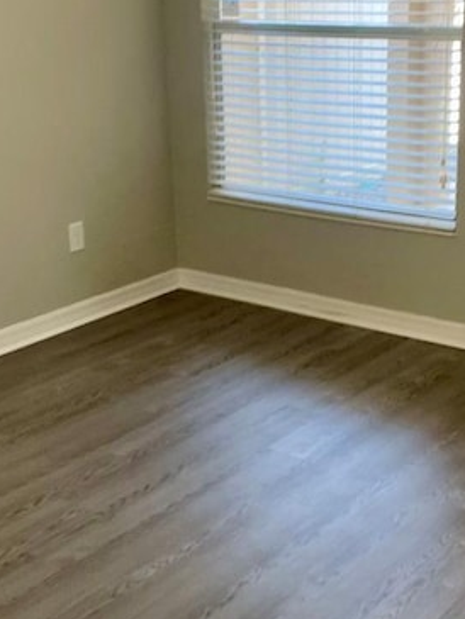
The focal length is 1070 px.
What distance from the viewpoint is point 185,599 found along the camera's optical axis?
8.18 feet

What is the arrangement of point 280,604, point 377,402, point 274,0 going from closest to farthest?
1. point 280,604
2. point 377,402
3. point 274,0

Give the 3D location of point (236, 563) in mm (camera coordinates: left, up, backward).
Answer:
(-10, -613, -2619)

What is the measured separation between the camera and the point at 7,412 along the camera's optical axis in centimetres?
351

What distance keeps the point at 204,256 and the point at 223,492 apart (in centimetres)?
186

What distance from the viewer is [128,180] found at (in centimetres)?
442

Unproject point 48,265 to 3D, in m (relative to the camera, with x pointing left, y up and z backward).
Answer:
(0.72, 0.17, -4.16)

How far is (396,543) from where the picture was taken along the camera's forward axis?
8.79 ft

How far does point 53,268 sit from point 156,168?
27.2 inches

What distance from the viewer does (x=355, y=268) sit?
4.16m

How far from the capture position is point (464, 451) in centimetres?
312

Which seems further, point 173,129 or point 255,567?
point 173,129

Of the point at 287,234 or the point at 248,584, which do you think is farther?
the point at 287,234

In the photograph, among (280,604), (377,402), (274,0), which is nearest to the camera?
(280,604)

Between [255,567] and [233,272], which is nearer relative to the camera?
[255,567]

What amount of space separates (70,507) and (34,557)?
0.24 metres

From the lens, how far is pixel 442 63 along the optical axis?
3.72 metres

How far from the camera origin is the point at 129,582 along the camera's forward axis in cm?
257

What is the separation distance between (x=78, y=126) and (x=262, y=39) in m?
0.81

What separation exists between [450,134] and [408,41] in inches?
14.6

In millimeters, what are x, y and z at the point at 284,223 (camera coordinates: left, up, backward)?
(-211, 354, -4338)

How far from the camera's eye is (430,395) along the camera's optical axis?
3506mm

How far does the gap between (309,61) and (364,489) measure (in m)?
1.87
